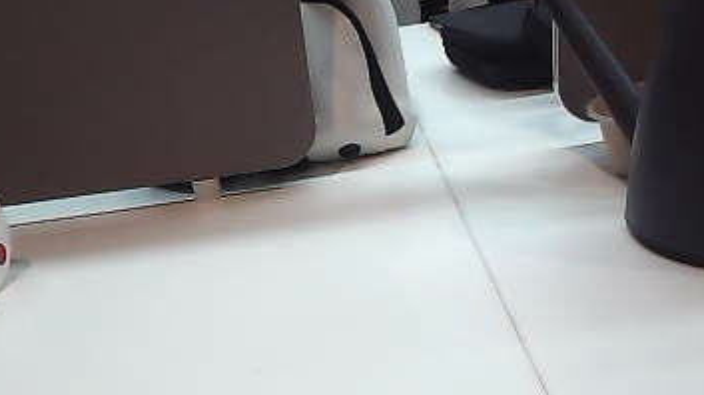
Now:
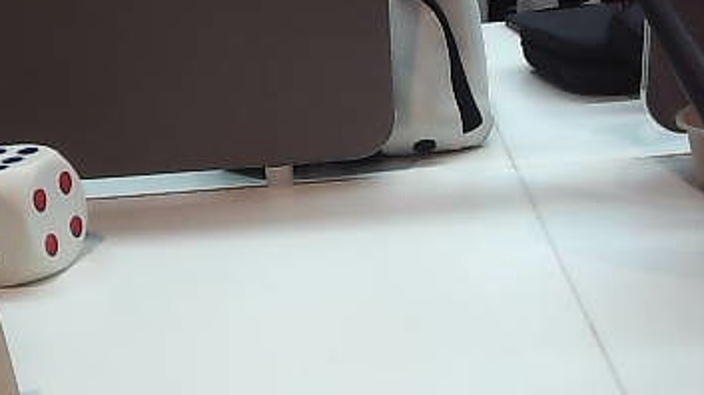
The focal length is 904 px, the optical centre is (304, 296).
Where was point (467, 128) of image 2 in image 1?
[390, 130]
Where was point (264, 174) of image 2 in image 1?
[191, 188]
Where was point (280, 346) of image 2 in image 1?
[207, 360]
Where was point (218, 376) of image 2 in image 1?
[145, 394]
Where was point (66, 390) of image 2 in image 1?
out of view
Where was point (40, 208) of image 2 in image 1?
out of view
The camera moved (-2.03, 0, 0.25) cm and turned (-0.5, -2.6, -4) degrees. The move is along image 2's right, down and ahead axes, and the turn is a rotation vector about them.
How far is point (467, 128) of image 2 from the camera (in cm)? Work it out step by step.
Match in image 1: (390, 130)
Lens distortion: small
Corrected for the turn = (390, 130) rotated by (0.5, 2.6, 4) degrees = (444, 129)
Parallax in x = 444 - 467 = -23 px
Pixels from centre = 444 - 304 = 140 px
Depth = (focal length * move right - pixels from centre * move ahead) / parallax = (904 * (-2.03) - 140 * 0.25) / (-23) = (-1835.12 - 35) / (-23) = -1870.12 / (-23) = 81.3 cm
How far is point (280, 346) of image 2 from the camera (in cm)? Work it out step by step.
Match in image 1: (207, 360)
Lens distortion: small
Corrected for the turn = (207, 360) rotated by (0.5, 2.6, 4) degrees = (244, 346)
Parallax in x = 244 - 280 = -36 px
Pixels from centre = 244 - 304 = -60 px
Depth = (focal length * move right - pixels from centre * move ahead) / parallax = (904 * (-2.03) - (-60) * 0.25) / (-36) = (-1835.12 - (-15)) / (-36) = -1820.12 / (-36) = 50.6 cm
